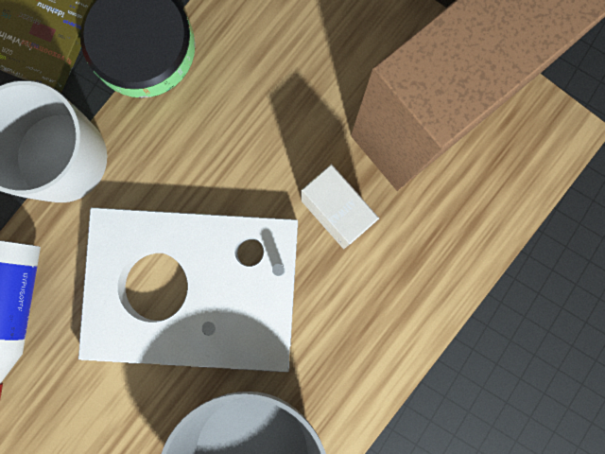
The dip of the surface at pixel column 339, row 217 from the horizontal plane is 0 deg.
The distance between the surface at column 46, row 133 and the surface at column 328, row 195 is 10in.
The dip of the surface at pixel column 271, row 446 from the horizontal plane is 0 deg.
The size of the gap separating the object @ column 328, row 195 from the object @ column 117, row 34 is 5in.
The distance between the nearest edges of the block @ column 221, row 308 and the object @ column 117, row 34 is 4in.
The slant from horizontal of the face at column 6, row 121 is 87 deg.
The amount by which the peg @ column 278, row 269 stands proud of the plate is 1in.
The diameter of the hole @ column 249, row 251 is 1in.
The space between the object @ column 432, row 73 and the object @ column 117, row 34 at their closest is 6in.
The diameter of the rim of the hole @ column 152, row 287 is 2in.
